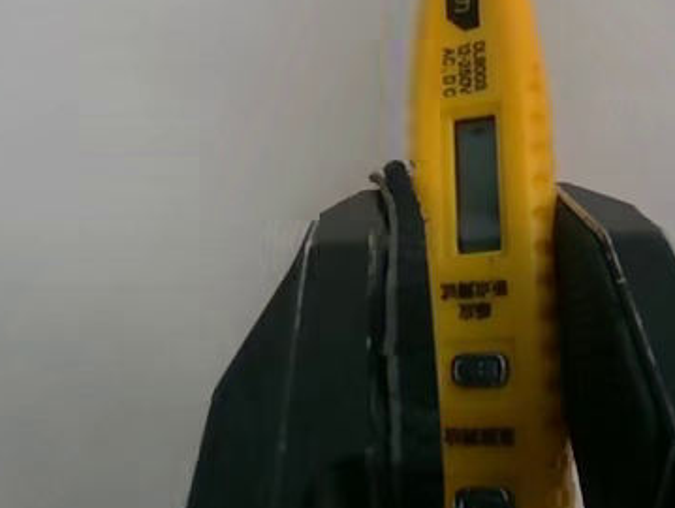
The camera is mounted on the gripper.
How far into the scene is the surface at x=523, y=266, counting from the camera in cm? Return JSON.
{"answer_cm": 8.2}
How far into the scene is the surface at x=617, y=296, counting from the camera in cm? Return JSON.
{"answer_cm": 6.3}
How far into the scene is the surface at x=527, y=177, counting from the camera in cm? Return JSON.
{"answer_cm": 8.5}
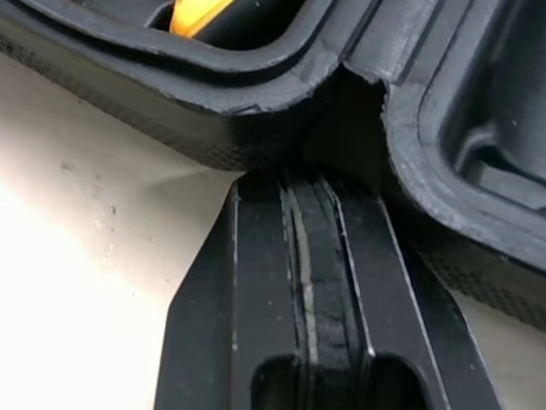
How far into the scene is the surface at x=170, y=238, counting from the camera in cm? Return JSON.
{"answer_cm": 9.9}
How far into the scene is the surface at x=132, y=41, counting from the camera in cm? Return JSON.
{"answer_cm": 6.7}
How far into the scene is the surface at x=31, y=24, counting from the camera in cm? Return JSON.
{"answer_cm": 7.1}
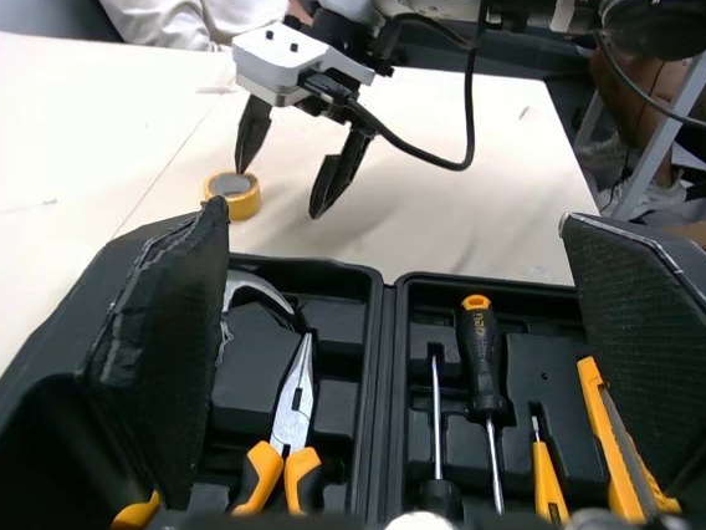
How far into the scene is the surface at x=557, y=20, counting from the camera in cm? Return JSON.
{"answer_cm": 29.5}
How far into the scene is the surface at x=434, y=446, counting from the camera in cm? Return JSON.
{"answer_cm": 24.2}
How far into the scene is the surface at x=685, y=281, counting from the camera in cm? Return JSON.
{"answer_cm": 6.4}
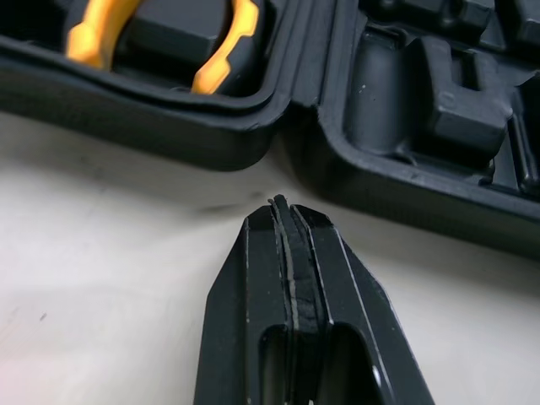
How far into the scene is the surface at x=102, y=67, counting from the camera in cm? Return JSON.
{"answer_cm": 8.9}
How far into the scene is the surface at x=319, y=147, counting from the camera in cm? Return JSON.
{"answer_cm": 8.9}
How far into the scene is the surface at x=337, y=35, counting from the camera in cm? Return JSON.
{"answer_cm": 10.0}
